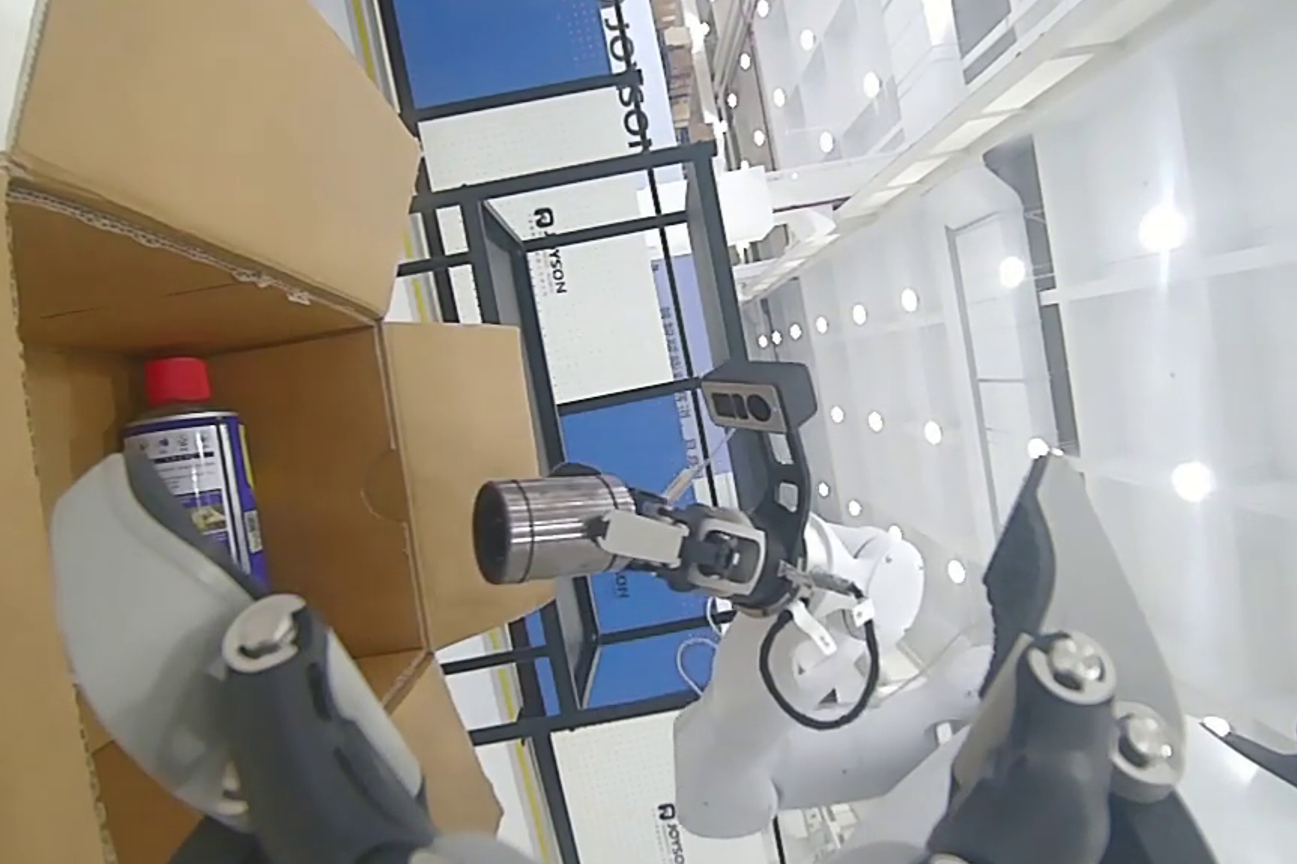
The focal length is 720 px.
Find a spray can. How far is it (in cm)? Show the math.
Position in the image: (197, 447)
Opposite edges: (144, 371), (265, 569)
Size in pixels = sqrt((265 - 144)^2 + (569 - 371)^2) = 232 px
Actual size ≈ 14.1 cm
Depth = focal length * actual size / size in pixels = 720 * 14.1 / 232 = 43.8 cm
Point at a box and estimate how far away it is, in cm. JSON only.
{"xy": [203, 182], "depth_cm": 26.7}
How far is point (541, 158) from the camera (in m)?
3.411
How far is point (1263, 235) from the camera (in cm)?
383.3
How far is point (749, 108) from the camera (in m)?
6.380
